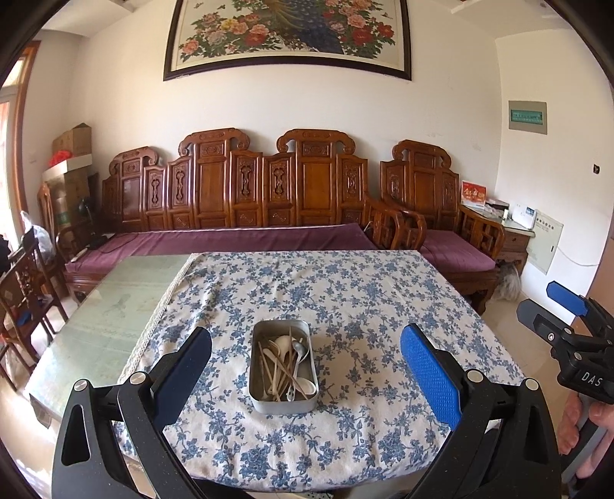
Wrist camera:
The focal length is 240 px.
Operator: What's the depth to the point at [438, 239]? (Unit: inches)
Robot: Roughly 54.7 inches.
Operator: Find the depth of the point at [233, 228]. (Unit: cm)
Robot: Roughly 151.3 centimeters.
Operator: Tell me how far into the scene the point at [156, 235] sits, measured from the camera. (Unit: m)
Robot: Roughly 1.396 meters.
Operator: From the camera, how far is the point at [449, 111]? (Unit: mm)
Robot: Roughly 1341 millimeters.
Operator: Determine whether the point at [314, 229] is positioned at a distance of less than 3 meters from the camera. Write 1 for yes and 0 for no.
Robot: 1
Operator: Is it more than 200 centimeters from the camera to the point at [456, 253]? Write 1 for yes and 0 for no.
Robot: 0
